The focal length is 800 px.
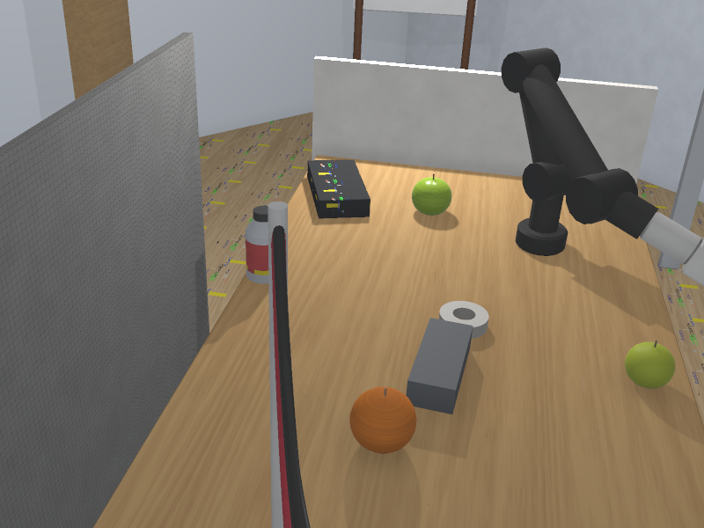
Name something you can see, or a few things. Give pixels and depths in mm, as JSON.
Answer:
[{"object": "block", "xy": [439, 366], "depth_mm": 985}, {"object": "box", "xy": [338, 189], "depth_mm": 1442}]

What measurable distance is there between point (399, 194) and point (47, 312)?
0.670 m

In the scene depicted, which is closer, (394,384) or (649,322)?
(394,384)

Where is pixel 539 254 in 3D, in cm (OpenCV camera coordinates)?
(31.2, -1.5, 132.6)

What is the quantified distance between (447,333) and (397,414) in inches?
8.30

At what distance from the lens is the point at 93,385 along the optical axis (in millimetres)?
1368

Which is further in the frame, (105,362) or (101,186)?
(105,362)

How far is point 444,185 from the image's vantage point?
1.418 metres

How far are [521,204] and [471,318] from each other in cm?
43.6

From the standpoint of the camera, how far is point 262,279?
3.966 ft

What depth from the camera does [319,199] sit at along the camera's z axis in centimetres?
140.3

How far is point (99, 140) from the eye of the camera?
1279 millimetres

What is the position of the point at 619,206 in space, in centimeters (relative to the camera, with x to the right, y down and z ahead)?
(34.9, -7.5, 104.3)

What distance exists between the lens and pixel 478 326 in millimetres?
1101

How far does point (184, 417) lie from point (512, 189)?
87.2 centimetres

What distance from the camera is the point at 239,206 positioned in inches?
116.43

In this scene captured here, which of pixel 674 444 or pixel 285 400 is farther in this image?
pixel 674 444

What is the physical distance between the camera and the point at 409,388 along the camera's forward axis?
3.159 feet
